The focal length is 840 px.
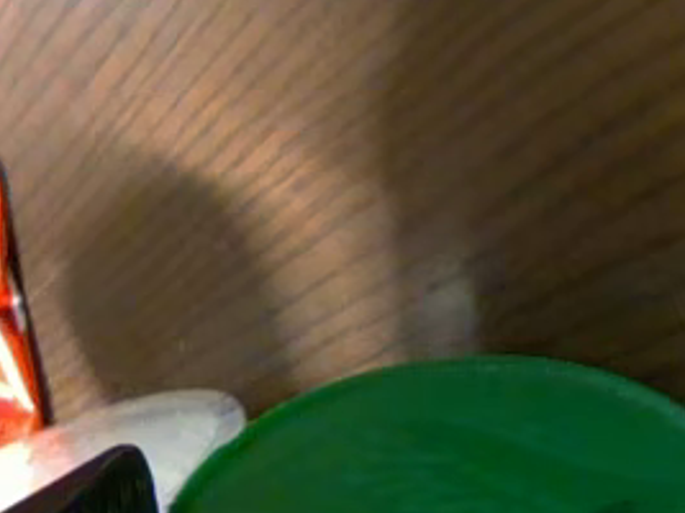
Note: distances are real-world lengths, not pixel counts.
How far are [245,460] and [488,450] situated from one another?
3.0 cm

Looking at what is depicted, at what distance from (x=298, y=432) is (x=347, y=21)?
0.059m

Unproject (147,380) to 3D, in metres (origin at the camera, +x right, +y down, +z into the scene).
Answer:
(-0.040, 0.027, 0.191)

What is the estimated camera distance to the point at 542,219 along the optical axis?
0.114 m

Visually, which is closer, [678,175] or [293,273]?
[678,175]

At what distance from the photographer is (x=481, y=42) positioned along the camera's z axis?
11.0cm

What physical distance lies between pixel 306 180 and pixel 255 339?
0.037 metres

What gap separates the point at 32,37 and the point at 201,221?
0.052 m

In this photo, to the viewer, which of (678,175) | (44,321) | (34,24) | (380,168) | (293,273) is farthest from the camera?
(44,321)

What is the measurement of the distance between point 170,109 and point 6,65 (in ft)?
0.159

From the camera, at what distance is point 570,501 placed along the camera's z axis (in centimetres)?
9.0

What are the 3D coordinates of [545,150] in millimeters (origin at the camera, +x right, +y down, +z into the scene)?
(28, -14, 110)

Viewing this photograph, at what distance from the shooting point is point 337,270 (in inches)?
5.61

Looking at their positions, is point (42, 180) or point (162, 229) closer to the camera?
point (162, 229)

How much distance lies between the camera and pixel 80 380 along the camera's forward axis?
208mm

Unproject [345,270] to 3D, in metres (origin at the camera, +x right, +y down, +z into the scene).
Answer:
(0.001, 0.002, 0.142)

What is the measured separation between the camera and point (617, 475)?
9.1cm

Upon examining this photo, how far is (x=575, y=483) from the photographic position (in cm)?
9.2

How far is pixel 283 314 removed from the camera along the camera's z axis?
15.5 centimetres

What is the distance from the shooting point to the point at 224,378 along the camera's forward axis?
0.173 metres

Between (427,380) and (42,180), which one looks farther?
(42,180)

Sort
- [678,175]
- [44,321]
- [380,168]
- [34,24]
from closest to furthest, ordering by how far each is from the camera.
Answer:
[678,175]
[380,168]
[34,24]
[44,321]

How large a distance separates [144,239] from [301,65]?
0.058m
